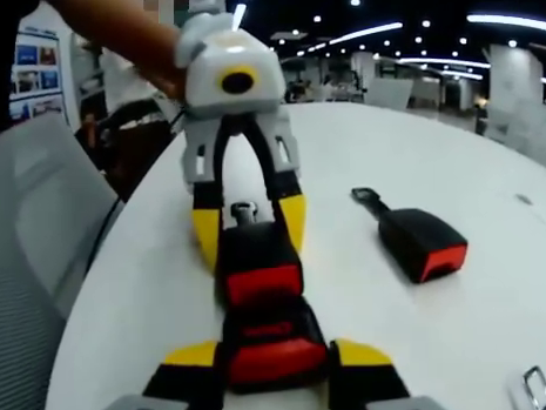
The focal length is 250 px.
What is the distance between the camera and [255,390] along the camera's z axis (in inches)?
3.75

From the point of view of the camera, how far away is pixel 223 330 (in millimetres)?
111

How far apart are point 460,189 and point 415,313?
258 mm

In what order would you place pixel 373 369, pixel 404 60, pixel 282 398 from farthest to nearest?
pixel 404 60 → pixel 282 398 → pixel 373 369

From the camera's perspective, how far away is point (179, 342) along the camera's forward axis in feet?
0.411

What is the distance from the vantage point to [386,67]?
4867mm

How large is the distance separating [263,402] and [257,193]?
24.2cm

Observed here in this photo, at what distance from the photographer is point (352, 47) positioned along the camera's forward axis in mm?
4995

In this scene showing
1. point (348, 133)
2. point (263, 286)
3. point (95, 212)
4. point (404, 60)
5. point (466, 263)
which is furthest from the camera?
point (404, 60)

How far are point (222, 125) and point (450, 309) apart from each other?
0.226m

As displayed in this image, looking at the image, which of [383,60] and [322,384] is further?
[383,60]

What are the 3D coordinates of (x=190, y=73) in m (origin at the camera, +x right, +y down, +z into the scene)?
(-0.059, -0.099, 0.158)

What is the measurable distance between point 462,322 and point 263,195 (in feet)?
0.807

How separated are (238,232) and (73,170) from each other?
0.264 m

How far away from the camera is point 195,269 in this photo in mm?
187

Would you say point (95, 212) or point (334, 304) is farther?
point (95, 212)

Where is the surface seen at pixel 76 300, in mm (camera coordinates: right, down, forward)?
(-175, 78, 156)

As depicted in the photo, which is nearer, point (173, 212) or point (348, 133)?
point (173, 212)

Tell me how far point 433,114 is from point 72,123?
20.557ft

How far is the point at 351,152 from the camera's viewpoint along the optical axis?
0.446 metres

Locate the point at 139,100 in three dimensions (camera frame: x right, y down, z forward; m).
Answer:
(-0.572, -0.473, 0.897)

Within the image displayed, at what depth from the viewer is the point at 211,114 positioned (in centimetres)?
19.1

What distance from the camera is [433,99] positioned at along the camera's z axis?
4.480m
